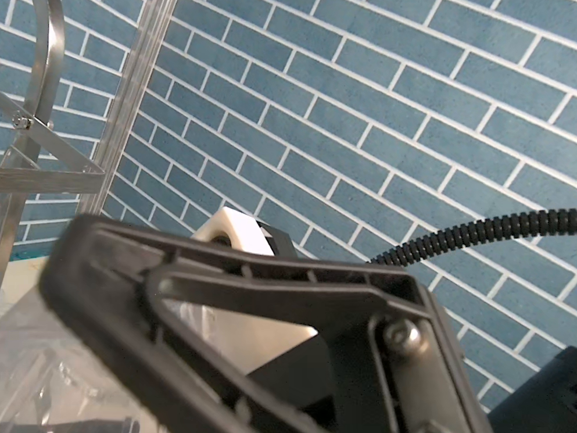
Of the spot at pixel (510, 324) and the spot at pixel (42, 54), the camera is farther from the spot at pixel (510, 324).
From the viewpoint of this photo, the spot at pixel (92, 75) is 63 centimeters away.
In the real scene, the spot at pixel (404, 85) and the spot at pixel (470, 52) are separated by 8 centimeters, point to point.
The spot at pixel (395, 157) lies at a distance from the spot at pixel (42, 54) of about 46 centimeters.
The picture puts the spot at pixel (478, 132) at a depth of 55 centimeters.
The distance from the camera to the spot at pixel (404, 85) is 58 centimeters.
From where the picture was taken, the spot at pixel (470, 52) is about 55 centimeters away.
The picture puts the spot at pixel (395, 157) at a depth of 59 centimeters.
